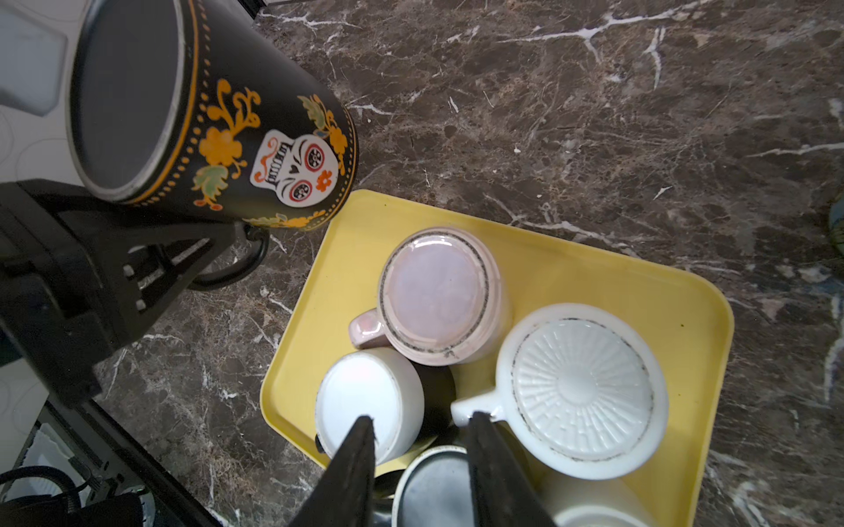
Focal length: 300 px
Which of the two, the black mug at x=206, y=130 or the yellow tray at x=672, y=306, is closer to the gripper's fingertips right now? black mug
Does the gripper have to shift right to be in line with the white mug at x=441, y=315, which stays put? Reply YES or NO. YES
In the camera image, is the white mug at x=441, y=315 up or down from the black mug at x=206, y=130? down
